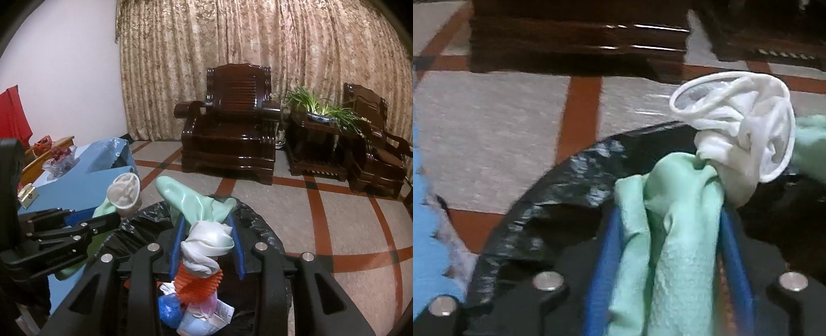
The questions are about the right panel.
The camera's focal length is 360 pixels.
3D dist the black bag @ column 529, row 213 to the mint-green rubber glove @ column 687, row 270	16 cm
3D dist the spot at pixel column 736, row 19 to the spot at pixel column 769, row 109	136 cm
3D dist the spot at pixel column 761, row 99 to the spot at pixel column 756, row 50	145 cm
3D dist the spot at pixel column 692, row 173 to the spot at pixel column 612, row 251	4 cm
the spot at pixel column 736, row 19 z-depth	128 cm
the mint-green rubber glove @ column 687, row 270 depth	10 cm
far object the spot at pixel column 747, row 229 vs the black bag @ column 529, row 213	the spot at pixel column 747, row 229
